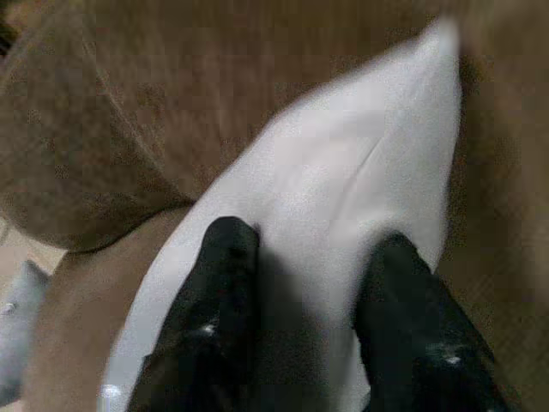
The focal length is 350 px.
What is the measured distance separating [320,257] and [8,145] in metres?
0.58

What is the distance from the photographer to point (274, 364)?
0.232 ft

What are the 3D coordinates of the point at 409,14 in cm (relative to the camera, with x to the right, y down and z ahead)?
(8.2, -11.4, 20.7)

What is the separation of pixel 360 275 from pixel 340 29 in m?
0.22

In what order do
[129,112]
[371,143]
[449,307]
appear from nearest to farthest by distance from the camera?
[449,307]
[371,143]
[129,112]

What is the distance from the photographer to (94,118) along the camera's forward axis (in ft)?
1.56

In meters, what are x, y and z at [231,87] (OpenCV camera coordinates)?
(-0.041, -0.111, 0.335)

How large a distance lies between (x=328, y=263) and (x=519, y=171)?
0.14 m

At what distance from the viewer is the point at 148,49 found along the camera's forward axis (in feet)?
1.24

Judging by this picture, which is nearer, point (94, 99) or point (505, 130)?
point (505, 130)

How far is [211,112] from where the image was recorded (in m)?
0.37

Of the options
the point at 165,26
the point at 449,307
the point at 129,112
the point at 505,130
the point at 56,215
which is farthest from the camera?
the point at 56,215

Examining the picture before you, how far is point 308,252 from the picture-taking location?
7.7 centimetres

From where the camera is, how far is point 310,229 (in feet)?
0.26

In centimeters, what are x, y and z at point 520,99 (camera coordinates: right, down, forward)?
(12.3, -5.1, 17.2)

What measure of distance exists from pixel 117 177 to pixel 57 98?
0.14m

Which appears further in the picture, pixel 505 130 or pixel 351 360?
pixel 505 130

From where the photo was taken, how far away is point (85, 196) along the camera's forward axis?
1.834 ft

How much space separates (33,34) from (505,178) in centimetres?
54.9

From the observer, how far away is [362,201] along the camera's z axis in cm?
8.0

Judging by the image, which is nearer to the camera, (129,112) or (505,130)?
(505,130)

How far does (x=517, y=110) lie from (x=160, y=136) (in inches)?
15.13

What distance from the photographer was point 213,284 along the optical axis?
0.217ft
